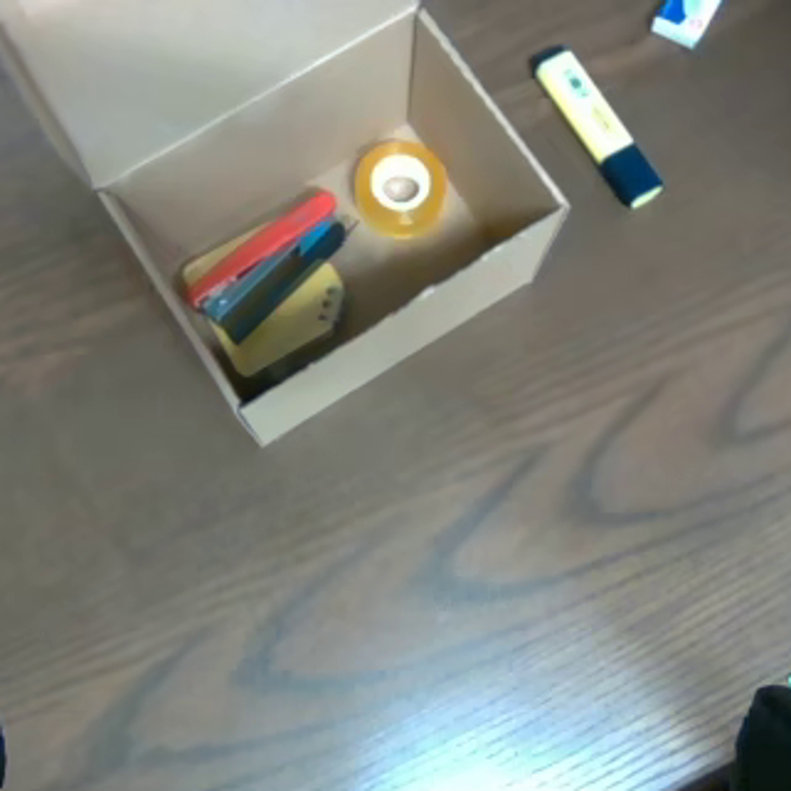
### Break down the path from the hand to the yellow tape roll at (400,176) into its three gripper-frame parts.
right by 0.9 inches, up by 0.2 inches and forward by 17.2 inches

